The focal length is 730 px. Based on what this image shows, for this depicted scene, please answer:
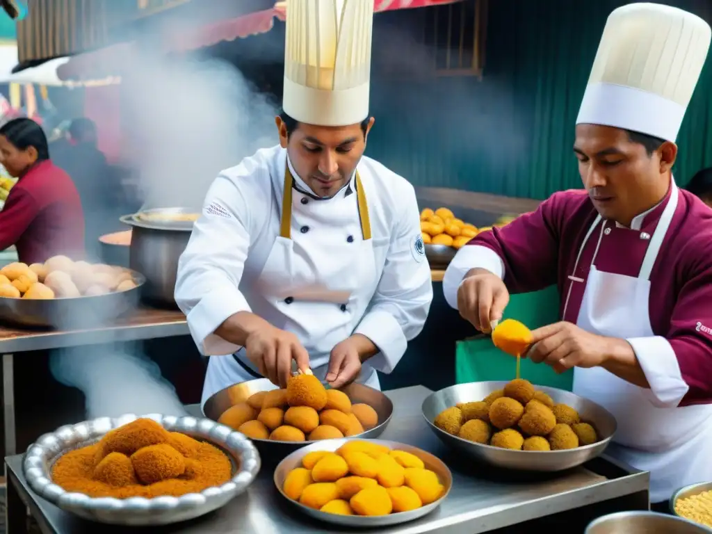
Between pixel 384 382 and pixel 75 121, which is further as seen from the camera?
pixel 75 121

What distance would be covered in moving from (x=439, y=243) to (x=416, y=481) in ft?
8.67

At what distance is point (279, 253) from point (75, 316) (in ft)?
3.42

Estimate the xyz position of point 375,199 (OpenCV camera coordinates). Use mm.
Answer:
(58, -205, 2219)

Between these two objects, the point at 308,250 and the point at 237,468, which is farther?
the point at 308,250

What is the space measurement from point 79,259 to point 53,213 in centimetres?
28

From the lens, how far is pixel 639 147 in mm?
1656

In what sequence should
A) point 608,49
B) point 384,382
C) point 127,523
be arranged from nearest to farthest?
point 127,523 → point 608,49 → point 384,382

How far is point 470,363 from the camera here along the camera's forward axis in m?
3.17

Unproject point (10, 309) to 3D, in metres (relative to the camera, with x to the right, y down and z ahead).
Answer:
(-1.25, 0.16, 2.64)

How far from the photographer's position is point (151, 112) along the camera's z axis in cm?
549

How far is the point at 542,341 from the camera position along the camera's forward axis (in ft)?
5.00

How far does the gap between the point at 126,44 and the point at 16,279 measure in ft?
10.1

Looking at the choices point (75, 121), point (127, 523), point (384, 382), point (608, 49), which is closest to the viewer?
point (127, 523)

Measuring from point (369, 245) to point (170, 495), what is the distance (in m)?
1.16

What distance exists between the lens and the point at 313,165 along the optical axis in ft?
6.14

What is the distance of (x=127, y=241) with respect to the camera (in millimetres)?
3338

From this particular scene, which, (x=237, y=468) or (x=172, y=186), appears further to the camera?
(x=172, y=186)

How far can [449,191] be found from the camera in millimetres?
6629

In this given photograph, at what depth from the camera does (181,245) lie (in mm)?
2805

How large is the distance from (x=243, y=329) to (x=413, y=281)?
70cm

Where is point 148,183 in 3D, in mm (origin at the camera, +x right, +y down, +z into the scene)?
(-1639, -656, 5742)

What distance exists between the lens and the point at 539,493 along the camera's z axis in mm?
1419
